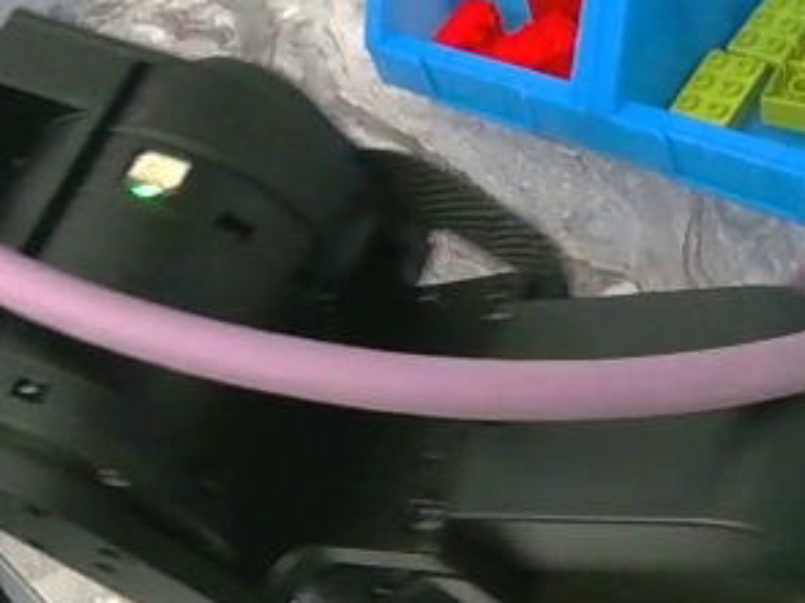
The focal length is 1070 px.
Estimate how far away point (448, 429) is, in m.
0.161
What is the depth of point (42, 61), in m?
0.165
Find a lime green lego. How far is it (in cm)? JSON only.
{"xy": [719, 94], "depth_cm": 54.3}
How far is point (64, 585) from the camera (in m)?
0.538
